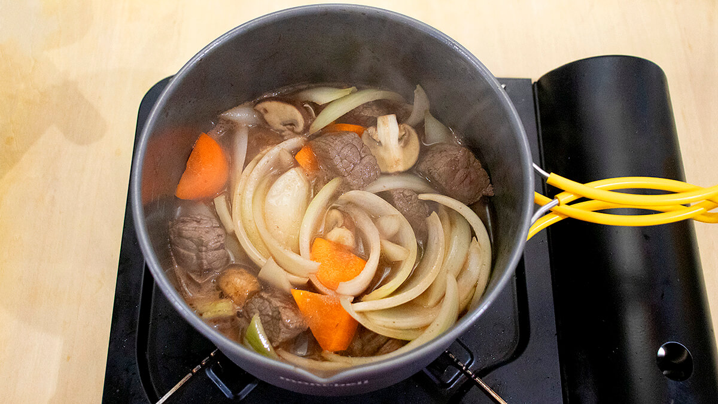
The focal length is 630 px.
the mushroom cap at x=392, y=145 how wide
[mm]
About 28 mm.
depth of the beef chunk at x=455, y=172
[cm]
About 29.7 cm.
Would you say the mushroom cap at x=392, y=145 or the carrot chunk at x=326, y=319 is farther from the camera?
The mushroom cap.
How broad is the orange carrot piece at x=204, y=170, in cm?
About 2.0 cm.
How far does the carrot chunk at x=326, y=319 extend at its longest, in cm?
About 3.3 cm.
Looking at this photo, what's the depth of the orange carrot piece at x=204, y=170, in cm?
About 29.9 cm.
